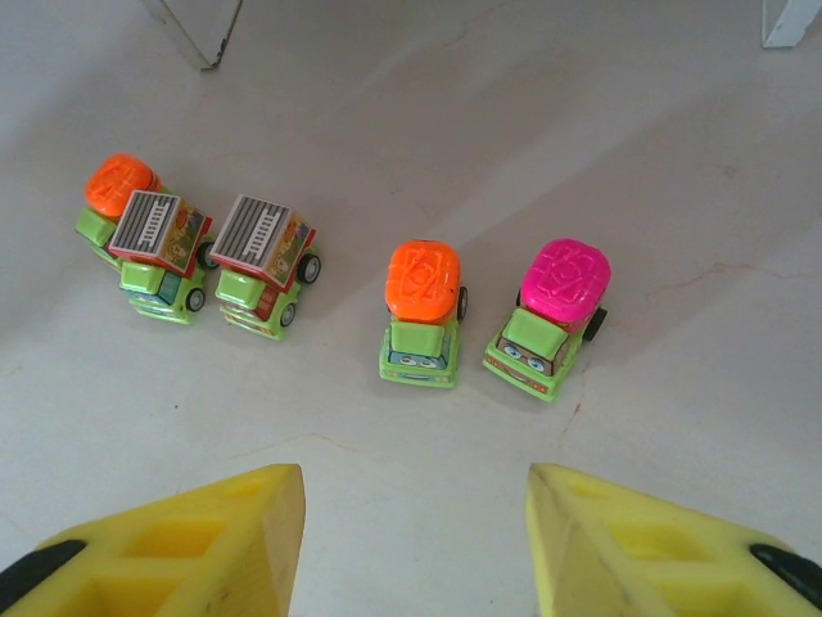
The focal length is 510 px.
Operator: Which direction, right or left in the image, do you nudge the pink-topped truck to move it farther from the orange-topped toy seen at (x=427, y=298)?
Robot: right
Operator: Suppose an object were set at the exact midpoint of the pink-topped truck and the orange-topped toy. Would it show up right of the pink-topped truck in the image?
Robot: no
